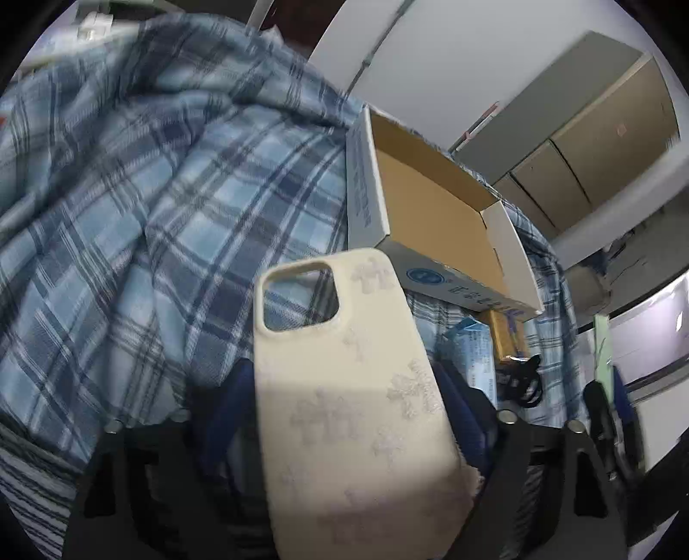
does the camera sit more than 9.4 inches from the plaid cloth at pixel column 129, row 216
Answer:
Nope.
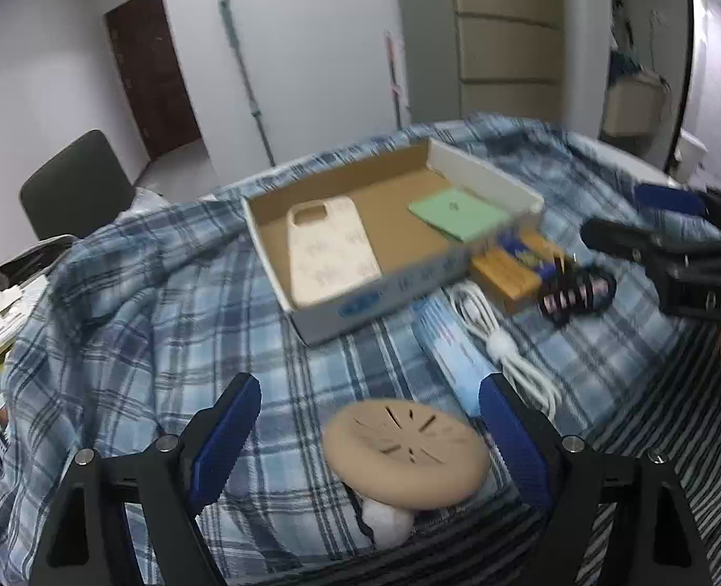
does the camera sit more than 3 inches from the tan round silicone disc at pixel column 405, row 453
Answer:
Yep.
